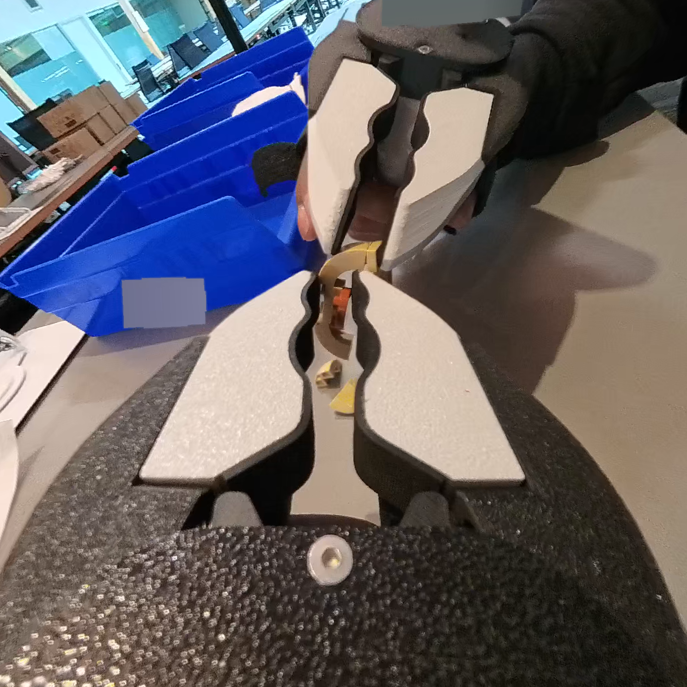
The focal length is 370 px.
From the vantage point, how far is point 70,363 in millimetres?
396

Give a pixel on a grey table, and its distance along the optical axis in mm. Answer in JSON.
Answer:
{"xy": [641, 319], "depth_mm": 190}

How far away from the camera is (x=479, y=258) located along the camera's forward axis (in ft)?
0.844

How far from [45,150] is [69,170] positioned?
328 mm

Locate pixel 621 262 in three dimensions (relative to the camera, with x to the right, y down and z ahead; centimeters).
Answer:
(16.0, -4.9, 21.3)

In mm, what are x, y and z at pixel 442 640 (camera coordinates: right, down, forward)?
(11, 33, 47)

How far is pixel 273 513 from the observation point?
0.659 feet

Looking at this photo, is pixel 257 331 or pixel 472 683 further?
pixel 257 331

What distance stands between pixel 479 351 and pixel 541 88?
0.877ft

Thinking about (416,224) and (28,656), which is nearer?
(28,656)

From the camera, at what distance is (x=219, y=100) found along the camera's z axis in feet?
1.753

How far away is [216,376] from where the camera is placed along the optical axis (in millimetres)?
83

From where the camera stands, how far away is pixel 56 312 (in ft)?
1.214

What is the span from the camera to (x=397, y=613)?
0.048 m

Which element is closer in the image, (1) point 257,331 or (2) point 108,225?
(1) point 257,331

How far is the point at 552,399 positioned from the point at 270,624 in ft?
0.577

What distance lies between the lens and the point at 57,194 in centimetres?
161.6

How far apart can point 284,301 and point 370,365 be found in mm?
33
